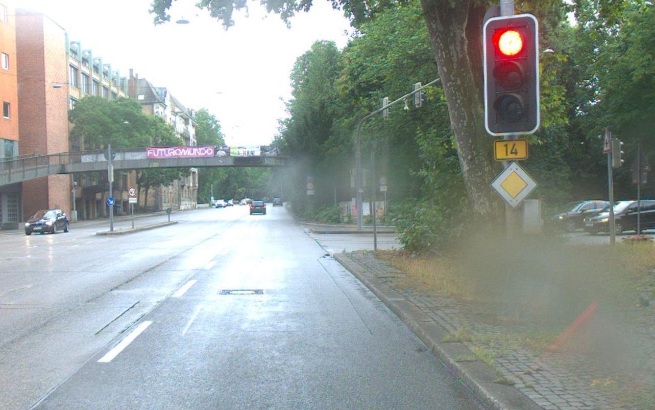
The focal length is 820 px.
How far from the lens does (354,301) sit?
42.4 feet

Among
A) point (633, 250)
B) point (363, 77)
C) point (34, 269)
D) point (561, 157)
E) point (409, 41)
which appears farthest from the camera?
point (561, 157)

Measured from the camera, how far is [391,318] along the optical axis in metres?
11.1

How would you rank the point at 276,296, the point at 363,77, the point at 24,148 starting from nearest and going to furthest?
the point at 276,296 → the point at 363,77 → the point at 24,148

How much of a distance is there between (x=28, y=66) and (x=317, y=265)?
209 feet

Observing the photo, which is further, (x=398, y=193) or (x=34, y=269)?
(x=398, y=193)

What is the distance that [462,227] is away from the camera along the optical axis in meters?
21.0

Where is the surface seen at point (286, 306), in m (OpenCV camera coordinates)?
(-0.62, 1.43, 12.21)

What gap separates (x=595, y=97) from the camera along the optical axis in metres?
67.2

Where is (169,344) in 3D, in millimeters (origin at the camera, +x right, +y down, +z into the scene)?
(-1750, 1471, 9072)

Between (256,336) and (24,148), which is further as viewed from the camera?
(24,148)

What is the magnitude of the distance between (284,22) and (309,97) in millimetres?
44141

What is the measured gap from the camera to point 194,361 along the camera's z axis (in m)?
8.09

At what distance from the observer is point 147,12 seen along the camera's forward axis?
18.1 m

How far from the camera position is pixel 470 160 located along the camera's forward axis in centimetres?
2264

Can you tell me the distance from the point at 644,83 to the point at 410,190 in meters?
18.5

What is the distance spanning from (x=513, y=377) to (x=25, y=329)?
6121 mm

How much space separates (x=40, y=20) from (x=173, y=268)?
63.3m

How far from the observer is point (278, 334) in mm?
9742

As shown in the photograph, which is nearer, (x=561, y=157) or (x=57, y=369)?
(x=57, y=369)

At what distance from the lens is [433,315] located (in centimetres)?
1041

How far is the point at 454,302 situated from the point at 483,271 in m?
4.72

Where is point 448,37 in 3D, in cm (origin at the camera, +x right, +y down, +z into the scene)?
(333, -441, 2297)
